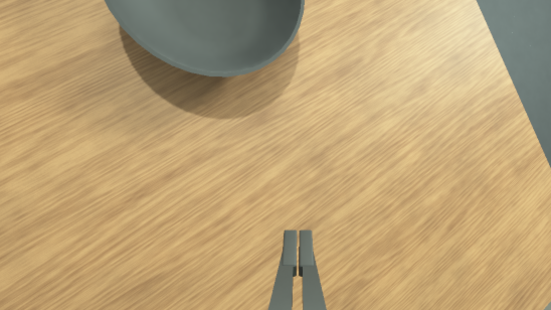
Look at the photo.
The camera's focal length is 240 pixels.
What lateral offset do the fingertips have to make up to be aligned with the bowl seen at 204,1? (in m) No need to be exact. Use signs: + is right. -0.08
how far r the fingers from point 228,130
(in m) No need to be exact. 0.14
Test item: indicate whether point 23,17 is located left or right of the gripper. left
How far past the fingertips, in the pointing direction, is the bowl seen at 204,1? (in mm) 174
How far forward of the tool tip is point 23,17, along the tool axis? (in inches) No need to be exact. 5
